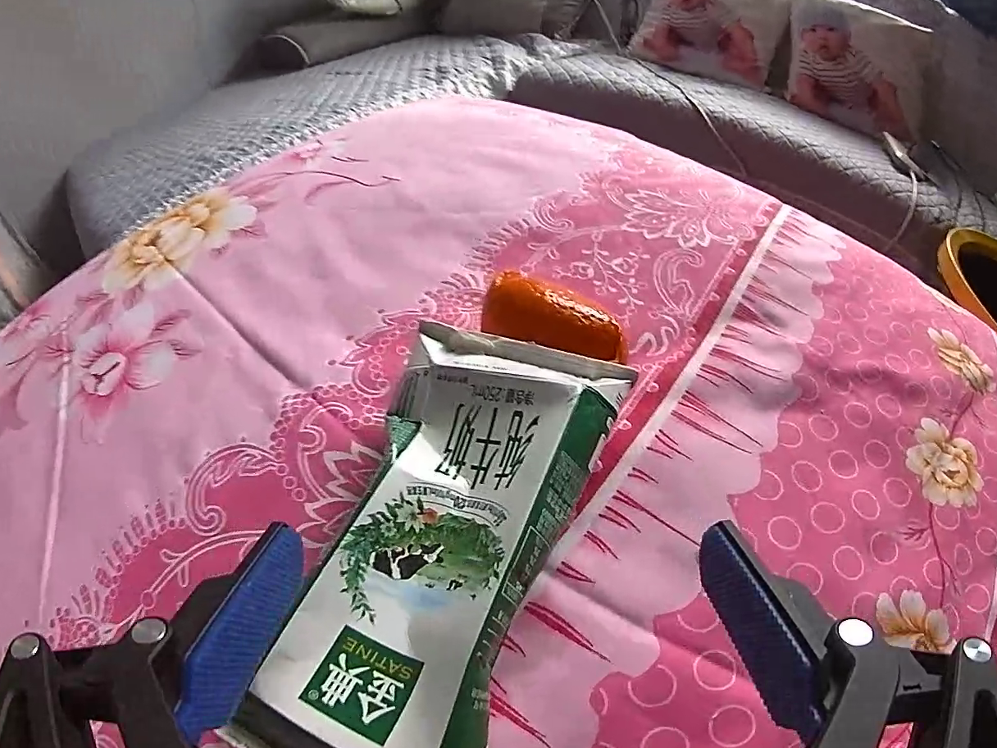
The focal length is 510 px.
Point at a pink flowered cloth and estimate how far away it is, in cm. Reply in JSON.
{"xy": [872, 472], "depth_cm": 16.0}
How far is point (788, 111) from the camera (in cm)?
87.2
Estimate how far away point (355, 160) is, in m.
0.346
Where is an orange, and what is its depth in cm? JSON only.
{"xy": [553, 319], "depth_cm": 18.2}
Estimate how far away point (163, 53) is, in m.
1.082
